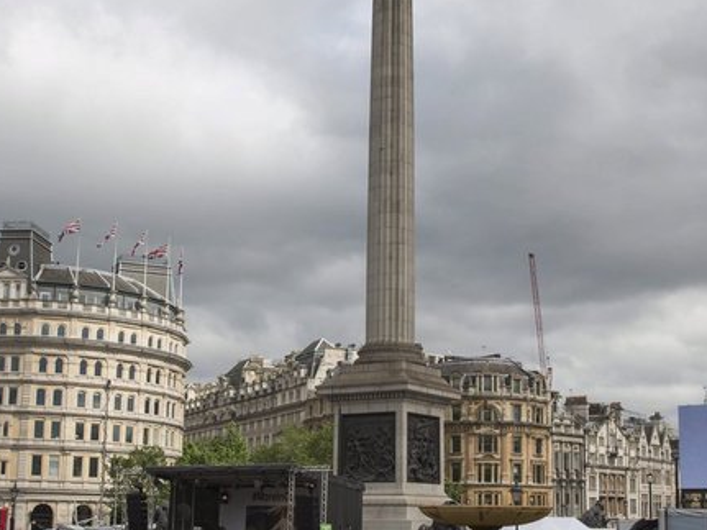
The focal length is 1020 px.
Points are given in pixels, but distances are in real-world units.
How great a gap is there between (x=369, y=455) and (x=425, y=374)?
4608mm

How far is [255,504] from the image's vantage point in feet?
157

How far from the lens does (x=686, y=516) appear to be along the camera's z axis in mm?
40555

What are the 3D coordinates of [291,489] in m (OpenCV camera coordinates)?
(-2.64, 9.60, 43.13)

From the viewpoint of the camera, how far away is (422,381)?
4751cm

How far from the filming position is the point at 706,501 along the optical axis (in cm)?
5294

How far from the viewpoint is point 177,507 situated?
46.4 m

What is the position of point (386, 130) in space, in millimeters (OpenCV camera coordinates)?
(1679, -6700, 51492)

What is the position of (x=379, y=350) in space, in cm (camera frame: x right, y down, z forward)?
(128, 411, 4871)

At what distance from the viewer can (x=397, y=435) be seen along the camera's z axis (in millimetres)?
46668

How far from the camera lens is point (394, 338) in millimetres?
49307

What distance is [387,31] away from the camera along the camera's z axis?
52.7 m

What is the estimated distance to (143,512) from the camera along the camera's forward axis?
181 ft

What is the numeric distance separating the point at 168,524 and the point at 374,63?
25107 millimetres
